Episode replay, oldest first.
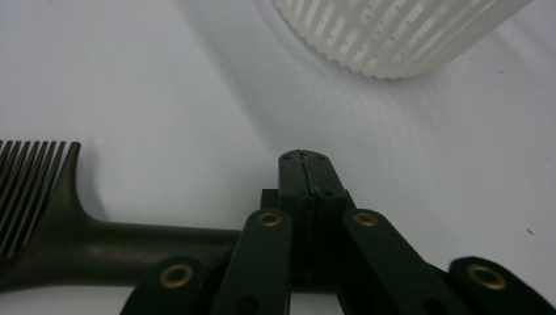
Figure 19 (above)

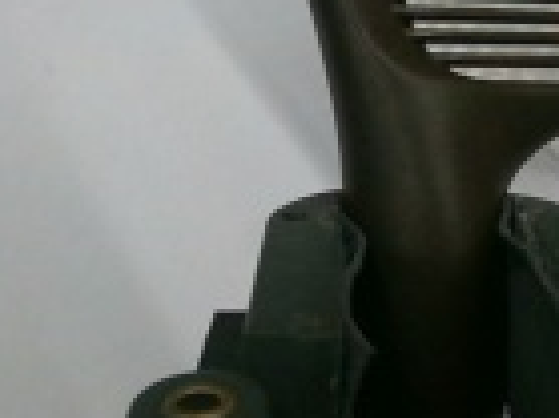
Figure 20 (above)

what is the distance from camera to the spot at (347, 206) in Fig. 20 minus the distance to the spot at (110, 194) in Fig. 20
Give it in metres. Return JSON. {"answer_m": -0.130}
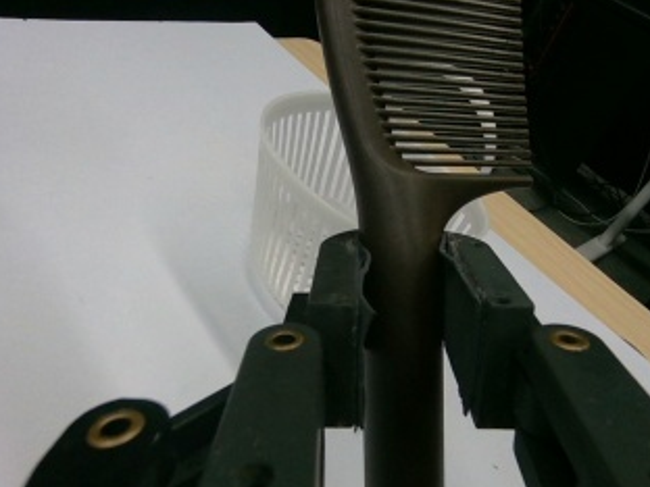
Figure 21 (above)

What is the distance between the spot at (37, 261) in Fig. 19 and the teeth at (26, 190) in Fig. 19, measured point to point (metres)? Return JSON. {"answer_m": 0.025}
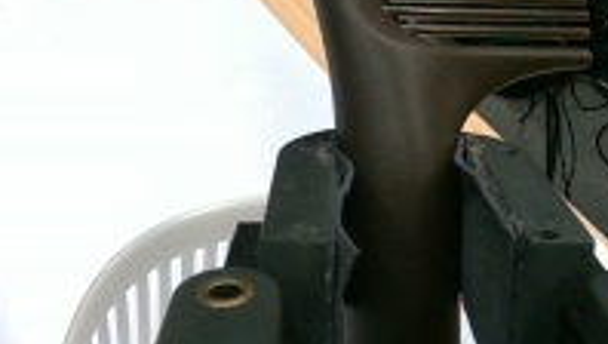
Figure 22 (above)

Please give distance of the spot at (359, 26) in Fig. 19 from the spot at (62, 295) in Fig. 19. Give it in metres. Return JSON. {"answer_m": 0.141}
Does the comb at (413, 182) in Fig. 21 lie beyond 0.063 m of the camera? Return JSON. {"answer": true}
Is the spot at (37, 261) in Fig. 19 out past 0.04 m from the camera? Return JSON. {"answer": true}
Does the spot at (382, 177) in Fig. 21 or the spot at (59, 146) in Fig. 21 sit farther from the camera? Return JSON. {"answer": "spot at (59, 146) in Fig. 21"}
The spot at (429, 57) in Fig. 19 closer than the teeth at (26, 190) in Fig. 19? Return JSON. {"answer": false}
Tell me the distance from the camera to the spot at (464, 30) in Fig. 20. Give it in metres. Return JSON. {"answer_m": 0.097}
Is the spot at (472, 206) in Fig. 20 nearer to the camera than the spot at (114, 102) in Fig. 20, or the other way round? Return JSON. {"answer": "spot at (472, 206) in Fig. 20"}
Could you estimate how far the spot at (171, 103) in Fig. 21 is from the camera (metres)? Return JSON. {"answer_m": 0.410}
